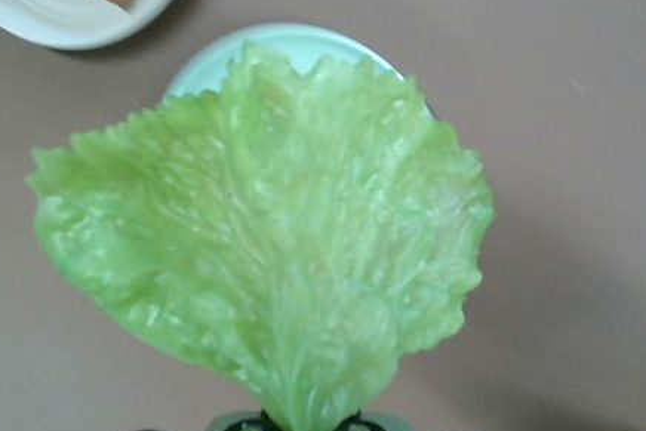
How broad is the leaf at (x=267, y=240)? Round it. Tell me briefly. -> The real-world width of the leaf at (x=267, y=240) is close to 8cm.
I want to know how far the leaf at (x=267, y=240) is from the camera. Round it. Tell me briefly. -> Measured from the camera, the leaf at (x=267, y=240) is 12cm away.
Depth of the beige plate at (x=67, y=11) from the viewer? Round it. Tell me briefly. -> The distance between the lens and the beige plate at (x=67, y=11) is 38cm.
